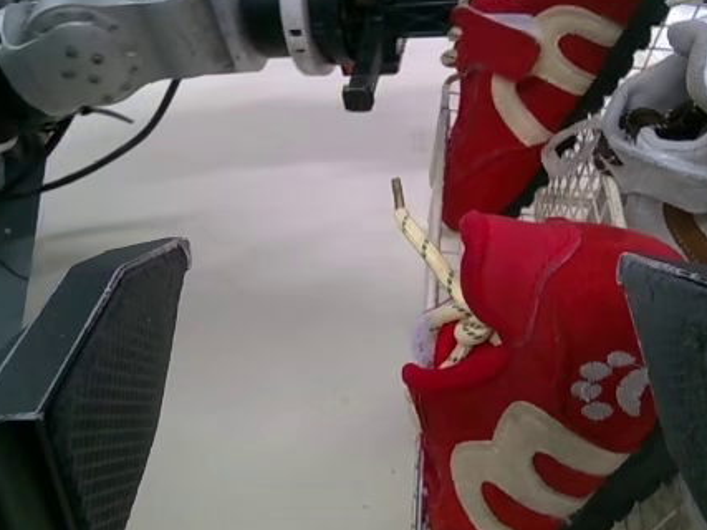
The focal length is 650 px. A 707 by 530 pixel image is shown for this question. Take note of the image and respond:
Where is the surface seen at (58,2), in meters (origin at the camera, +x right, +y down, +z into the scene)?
(-0.131, -0.116, 0.280)

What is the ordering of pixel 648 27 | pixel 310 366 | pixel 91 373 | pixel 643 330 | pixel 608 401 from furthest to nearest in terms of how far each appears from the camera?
pixel 310 366
pixel 648 27
pixel 608 401
pixel 643 330
pixel 91 373

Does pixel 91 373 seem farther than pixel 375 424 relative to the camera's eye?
No

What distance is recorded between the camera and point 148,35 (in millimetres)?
286

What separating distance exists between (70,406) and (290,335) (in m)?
0.287

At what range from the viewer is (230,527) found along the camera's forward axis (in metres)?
0.285

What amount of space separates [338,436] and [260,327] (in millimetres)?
77

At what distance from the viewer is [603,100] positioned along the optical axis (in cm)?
25.1

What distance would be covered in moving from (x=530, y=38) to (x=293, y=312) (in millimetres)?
193

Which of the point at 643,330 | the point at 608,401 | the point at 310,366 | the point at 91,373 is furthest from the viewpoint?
the point at 310,366

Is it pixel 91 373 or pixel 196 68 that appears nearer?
pixel 91 373

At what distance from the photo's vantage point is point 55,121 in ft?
1.092

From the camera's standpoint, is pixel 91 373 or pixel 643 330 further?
pixel 643 330

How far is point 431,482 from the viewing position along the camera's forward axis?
19.9 centimetres

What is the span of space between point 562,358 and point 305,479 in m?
0.181

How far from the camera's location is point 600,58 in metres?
0.240

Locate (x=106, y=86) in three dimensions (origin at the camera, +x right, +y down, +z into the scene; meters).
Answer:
(-0.117, -0.085, 0.302)

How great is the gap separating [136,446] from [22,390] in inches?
0.82

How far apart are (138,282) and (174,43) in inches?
9.34

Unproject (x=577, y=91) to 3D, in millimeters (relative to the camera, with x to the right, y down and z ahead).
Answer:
(88, -68, 248)

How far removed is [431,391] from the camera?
17.9 centimetres

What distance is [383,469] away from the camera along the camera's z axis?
29.9 cm

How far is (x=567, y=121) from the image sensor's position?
256 mm
